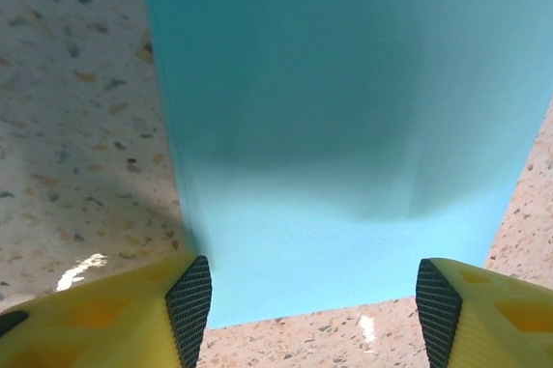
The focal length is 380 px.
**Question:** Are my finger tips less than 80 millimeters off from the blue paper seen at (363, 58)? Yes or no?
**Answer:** yes

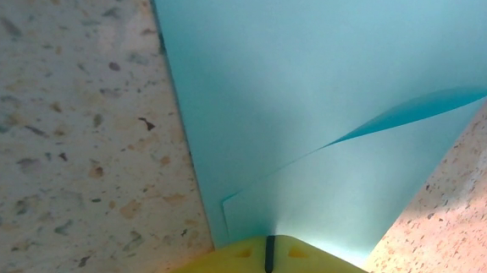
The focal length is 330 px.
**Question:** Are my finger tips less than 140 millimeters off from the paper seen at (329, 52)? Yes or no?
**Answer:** yes

